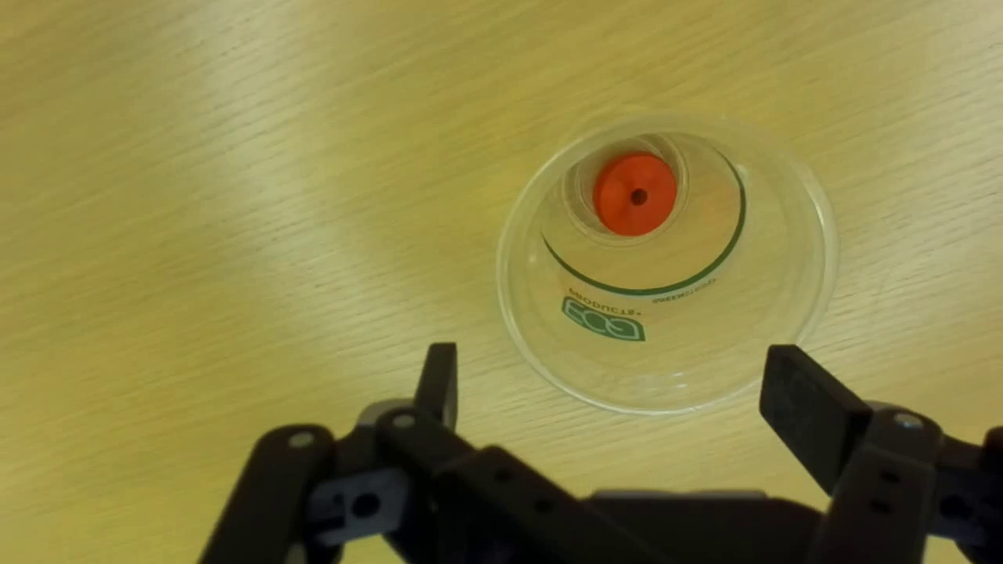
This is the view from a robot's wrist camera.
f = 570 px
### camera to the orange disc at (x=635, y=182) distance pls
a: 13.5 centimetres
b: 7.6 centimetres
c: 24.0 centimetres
c

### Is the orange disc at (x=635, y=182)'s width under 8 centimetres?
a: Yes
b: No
a

